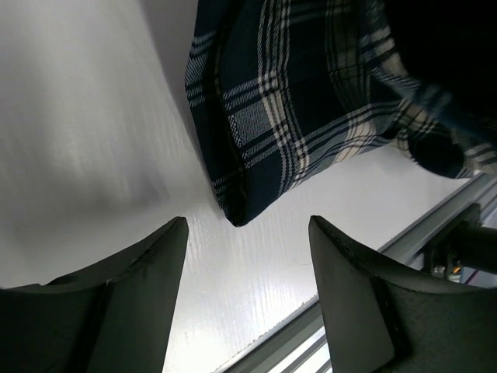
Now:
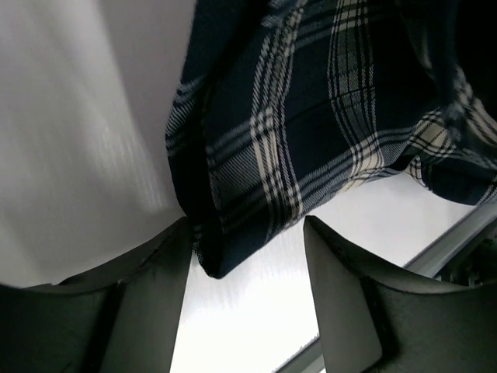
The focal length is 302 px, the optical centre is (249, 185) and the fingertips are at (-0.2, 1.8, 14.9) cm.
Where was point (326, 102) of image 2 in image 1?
[325, 74]
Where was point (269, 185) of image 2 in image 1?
[279, 134]
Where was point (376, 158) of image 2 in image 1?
[368, 126]
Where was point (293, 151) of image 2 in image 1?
[298, 110]
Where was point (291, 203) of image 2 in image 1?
[299, 154]
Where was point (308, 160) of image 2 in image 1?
[311, 120]
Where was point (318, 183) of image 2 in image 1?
[320, 140]
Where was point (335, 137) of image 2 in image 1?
[333, 103]
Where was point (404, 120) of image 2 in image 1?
[394, 94]
